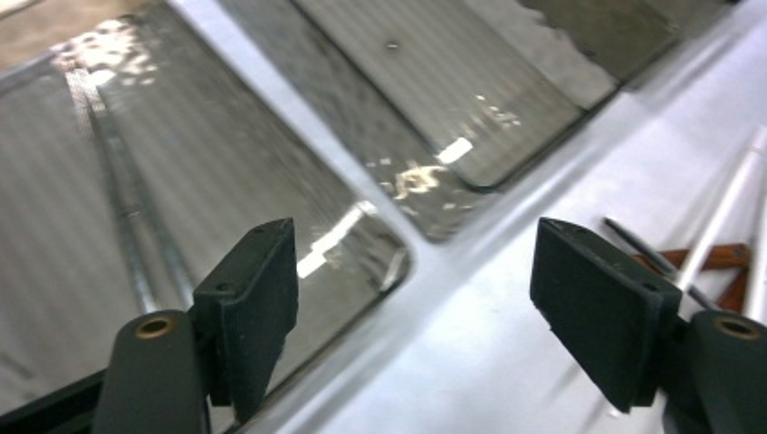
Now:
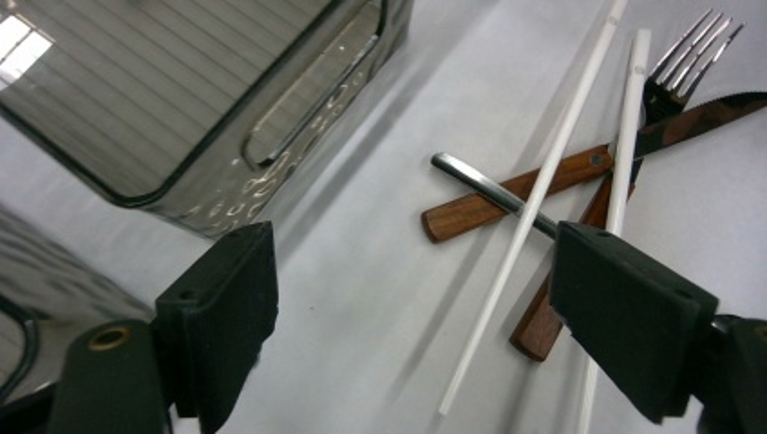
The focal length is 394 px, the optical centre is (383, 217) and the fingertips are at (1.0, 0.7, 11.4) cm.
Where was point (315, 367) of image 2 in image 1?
[491, 359]
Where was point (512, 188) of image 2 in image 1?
[668, 258]
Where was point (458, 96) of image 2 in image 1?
[622, 178]
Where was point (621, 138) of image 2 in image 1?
[760, 243]
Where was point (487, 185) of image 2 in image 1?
[650, 250]
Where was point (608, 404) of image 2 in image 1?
out of view
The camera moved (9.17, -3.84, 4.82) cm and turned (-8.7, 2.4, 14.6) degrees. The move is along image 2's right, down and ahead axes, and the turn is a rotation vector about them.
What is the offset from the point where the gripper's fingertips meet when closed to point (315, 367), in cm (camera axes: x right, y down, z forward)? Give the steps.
Match in image 1: (491, 359)
Lens distortion: small
Without the rotation = (491, 359) rotated by (8.7, -2.4, -14.6) degrees = (493, 266)
Disparity in x = 493 - 315 = 178 px
Pixels from centre = 493 - 383 = 110 px
Depth = (focal length * move right - pixels from centre * move ahead) / disparity = (394 * 9.17 - 110 * 4.82) / 178 = (3612.98 - 530.2) / 178 = 3082.78 / 178 = 17.3 cm
Right of the camera = (x - centre x) * depth / focal length = (315 - 383) * 17.3 / 394 = -3.0 cm
Down from the camera = (y - centre y) * depth / focal length = (367 - 217) * 17.3 / 394 = 6.6 cm
From the fingertips = (right, down, depth) - fingertips = (-3.0, 6.6, 17.3) - (1.0, 0.7, 11.4) = (-4.0, 5.9, 5.9) cm
Would the fingertips close on that exact spot? no
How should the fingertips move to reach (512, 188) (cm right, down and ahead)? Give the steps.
Match in image 1: (668, 258)
Lens distortion: small
Without the rotation = (668, 258) rotated by (8.7, -2.4, -14.6) degrees = (640, 129)
Disparity in x = 640 - 512 = 128 px
Pixels from centre = 640 - 383 = 257 px
Depth = (focal length * move right - pixels from centre * move ahead) / disparity = (394 * 9.17 - 257 * 4.82) / 128 = (3612.98 - 1238.74) / 128 = 2374.24 / 128 = 18.5 cm
Right of the camera = (x - centre x) * depth / focal length = (512 - 383) * 18.5 / 394 = 6.1 cm
Down from the camera = (y - centre y) * depth / focal length = (188 - 217) * 18.5 / 394 = -1.4 cm
From the fingertips = (right, down, depth) - fingertips = (6.1, -1.4, 18.5) - (1.0, 0.7, 11.4) = (5.1, -2.1, 7.1) cm
Would the fingertips close on that exact spot? no
